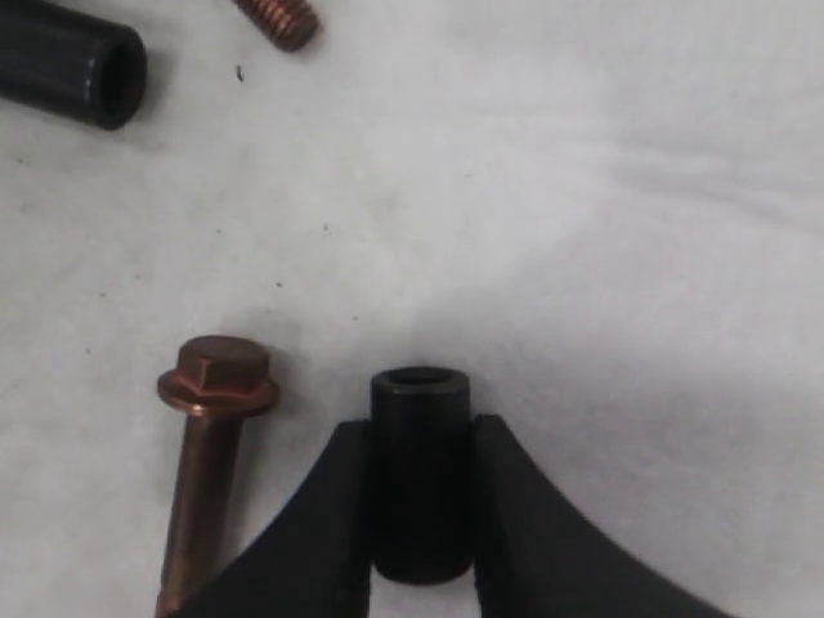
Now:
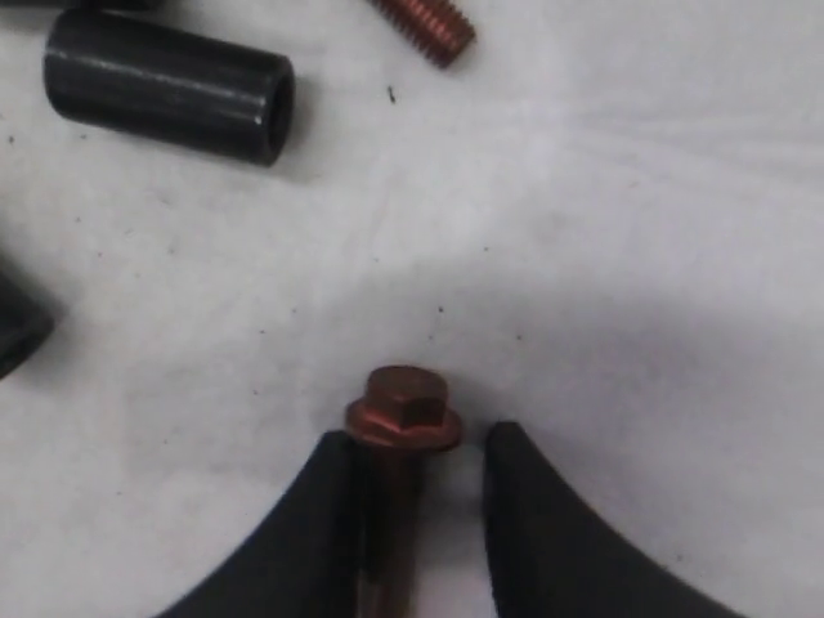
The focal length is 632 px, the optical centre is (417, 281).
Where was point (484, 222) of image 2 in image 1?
[325, 201]
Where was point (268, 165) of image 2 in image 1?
[113, 130]
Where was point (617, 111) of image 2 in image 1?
[452, 105]
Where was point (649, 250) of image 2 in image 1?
[482, 240]
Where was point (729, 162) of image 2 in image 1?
[558, 160]
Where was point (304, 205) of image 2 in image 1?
[152, 172]
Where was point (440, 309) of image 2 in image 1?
[279, 284]
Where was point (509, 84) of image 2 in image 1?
[351, 72]
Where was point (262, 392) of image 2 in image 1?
[99, 354]
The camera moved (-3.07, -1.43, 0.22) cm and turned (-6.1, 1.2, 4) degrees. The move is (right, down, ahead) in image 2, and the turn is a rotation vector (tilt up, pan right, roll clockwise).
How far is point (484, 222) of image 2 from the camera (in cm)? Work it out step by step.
In image 1: (325, 201)
Lens distortion: small
With the camera's turn undone = (325, 201) rotated by (6.1, -1.2, -4) degrees = (302, 138)
Shift in x = 302 - 484 = -182 px
Pixels from centre = 302 - 417 = -115 px
Depth = (focal length * move right - pixels from centre * move ahead) / shift = (632 * (-3.07) - (-115) * 0.22) / (-182) = (-1940.24 - (-25.3)) / (-182) = -1914.94 / (-182) = 10.5 cm
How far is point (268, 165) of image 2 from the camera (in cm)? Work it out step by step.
In image 1: (113, 130)
Lens distortion: small
With the camera's turn undone = (113, 130) rotated by (6.1, -1.2, -4) degrees = (74, 78)
Shift in x = 74 - 268 = -194 px
Pixels from centre = 74 - 417 = -343 px
Depth = (focal length * move right - pixels from centre * move ahead) / shift = (632 * (-3.07) - (-343) * 0.22) / (-194) = (-1940.24 - (-75.46)) / (-194) = -1864.78 / (-194) = 9.6 cm
